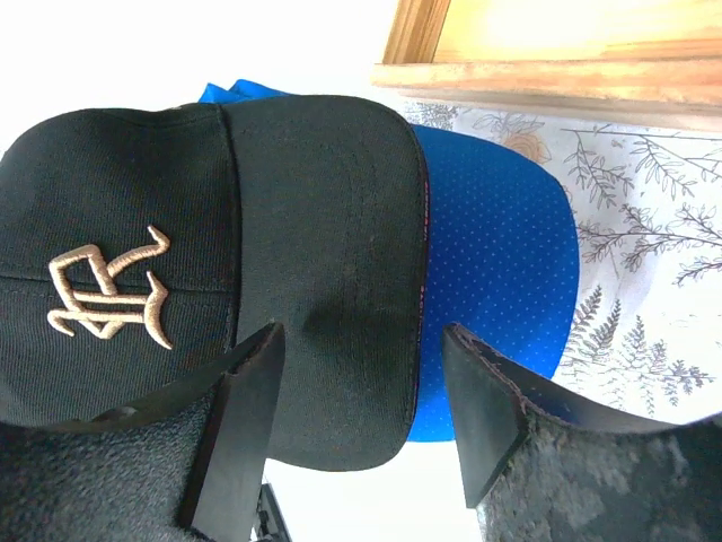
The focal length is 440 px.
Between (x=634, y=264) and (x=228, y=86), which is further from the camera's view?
(x=228, y=86)

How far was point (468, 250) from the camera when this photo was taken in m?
0.172

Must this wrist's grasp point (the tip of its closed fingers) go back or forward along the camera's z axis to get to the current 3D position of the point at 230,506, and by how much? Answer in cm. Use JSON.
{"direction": "back", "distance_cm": 5.7}

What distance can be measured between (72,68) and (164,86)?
0.314ft

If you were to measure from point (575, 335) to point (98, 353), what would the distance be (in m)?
0.231

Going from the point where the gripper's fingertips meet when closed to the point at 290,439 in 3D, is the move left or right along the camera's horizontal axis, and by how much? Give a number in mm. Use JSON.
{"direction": "left", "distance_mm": 28}

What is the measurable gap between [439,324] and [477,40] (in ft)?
0.832

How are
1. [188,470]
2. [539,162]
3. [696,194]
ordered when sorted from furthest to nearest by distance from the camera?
[539,162] > [696,194] > [188,470]

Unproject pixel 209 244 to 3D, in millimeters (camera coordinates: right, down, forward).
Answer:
(-59, -12, 168)

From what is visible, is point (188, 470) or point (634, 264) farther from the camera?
point (634, 264)

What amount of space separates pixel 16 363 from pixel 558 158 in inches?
11.19

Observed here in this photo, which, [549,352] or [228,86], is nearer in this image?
[549,352]

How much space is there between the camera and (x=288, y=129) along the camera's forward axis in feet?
0.586

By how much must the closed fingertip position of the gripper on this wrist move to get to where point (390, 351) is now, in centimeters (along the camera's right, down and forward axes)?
(1.0, 0.7, 0.3)

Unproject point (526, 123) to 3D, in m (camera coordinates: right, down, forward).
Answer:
(0.105, -0.099, 0.286)

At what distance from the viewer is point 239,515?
0.321 feet

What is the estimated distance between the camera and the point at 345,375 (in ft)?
0.509

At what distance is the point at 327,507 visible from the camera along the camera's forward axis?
0.459 m

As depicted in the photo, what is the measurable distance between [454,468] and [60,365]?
0.830 ft

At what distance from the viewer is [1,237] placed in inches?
6.48

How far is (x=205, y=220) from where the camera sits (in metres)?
0.170

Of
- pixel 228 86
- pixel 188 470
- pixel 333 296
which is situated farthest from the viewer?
pixel 228 86

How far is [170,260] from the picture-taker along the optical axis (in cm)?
16.6

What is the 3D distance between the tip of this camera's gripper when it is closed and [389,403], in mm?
27

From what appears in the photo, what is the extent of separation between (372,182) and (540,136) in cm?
16.6

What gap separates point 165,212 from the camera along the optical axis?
0.169 m

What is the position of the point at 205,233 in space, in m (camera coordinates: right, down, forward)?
(-0.061, -0.016, 0.169)
